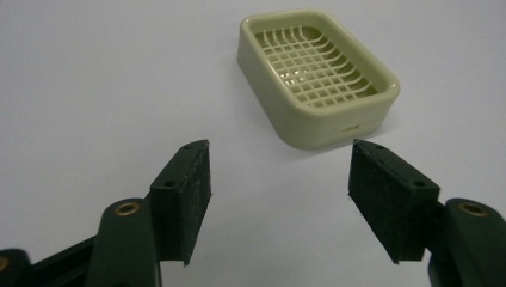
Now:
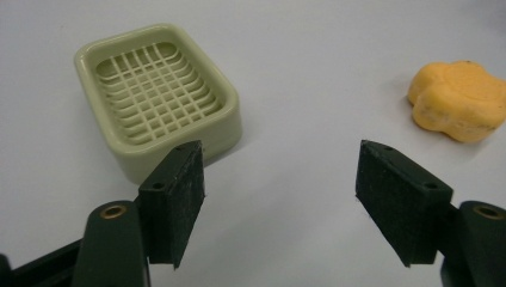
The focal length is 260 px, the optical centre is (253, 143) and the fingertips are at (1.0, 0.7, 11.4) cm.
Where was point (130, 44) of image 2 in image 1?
[281, 23]
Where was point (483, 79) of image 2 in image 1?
out of view
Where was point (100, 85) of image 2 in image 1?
[263, 52]
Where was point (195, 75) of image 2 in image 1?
[342, 60]
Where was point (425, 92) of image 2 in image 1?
out of view
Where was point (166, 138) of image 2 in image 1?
[334, 107]
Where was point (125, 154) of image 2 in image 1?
[308, 113]
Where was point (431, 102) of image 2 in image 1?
out of view
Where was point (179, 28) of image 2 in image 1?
[329, 15]
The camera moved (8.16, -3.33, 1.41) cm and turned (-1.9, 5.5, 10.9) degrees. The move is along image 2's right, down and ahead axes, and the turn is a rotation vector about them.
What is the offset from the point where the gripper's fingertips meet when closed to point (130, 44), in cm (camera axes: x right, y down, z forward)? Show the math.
Same point in image 1: (281, 23)
Lens distortion: small
With the camera's turn undone = (281, 23) rotated by (1.9, -5.5, -10.9) degrees = (232, 12)
Parallax in x = 232 - 130 = 102 px
Pixels from centre = 232 - 253 = -21 px
Depth = (focal length * move right - pixels from centre * move ahead) / parallax = (260 * 8.16 - (-21) * 1.41) / 102 = (2121.6 - (-29.61)) / 102 = 2151.21 / 102 = 21.1 cm
Right of the camera = (x - centre x) * depth / focal length = (130 - 253) * 21.1 / 260 = -10.0 cm
Down from the camera = (y - centre y) * depth / focal length = (44 - 143) * 21.1 / 260 = -8.0 cm
From the fingertips = (right, down, depth) - fingertips = (-10.0, -8.0, 21.1) - (1.0, 0.7, 11.4) = (-11.0, -8.7, 9.7) cm
If I closed now, would that point be between the fingertips? no
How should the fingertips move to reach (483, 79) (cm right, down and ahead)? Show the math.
Same point in image 1: out of view, so can't triangulate
Estimated depth ≈ 18.2 cm
Right of the camera ≈ 16.3 cm
Down from the camera ≈ -4.5 cm
From the fingertips = (right, down, depth) - fingertips = (16.3, -4.5, 18.2) - (1.0, 0.7, 11.4) = (15.3, -5.2, 6.8) cm
If I closed now, would that point be between the fingertips? no
